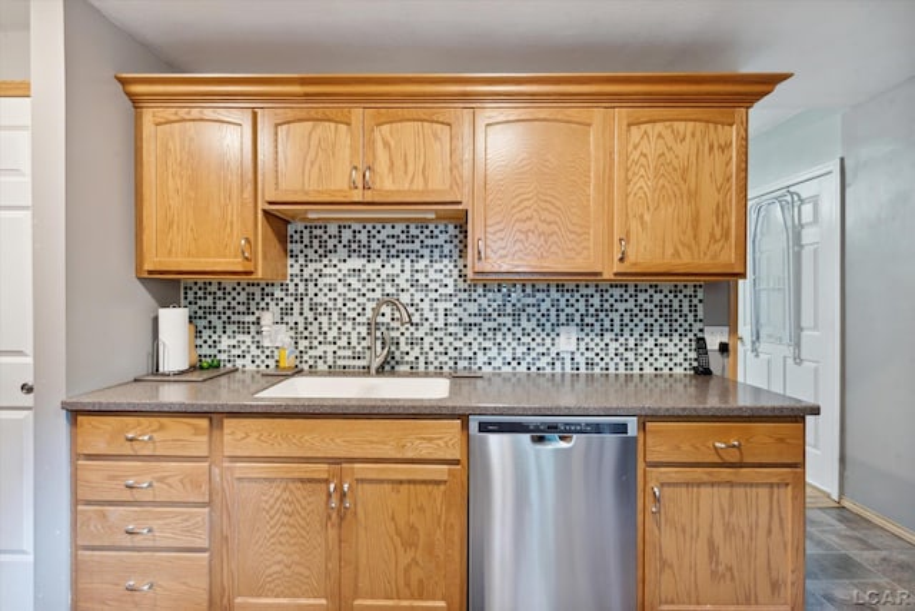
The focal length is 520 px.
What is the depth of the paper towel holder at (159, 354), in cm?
225.1
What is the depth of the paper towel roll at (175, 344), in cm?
223.8
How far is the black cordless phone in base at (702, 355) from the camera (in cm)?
242.2
